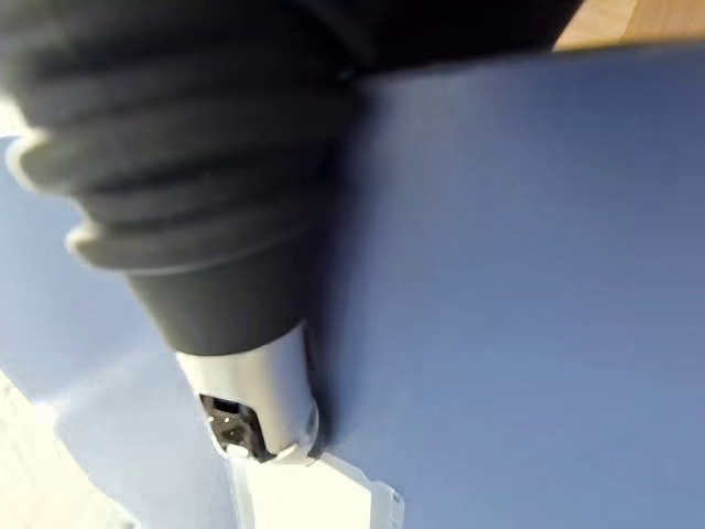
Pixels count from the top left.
I'd like to know which is nearer the camera: the spot at (250, 107) or the spot at (269, 280).
=> spot at (250, 107)
Compared with the spot at (272, 225), is the spot at (123, 341) farther from the camera?
=> yes
Is the spot at (614, 274) located more distant from the camera compared to the spot at (191, 395)?
=> no
The spot at (345, 315) is less than 20 cm from camera, true?
=> yes
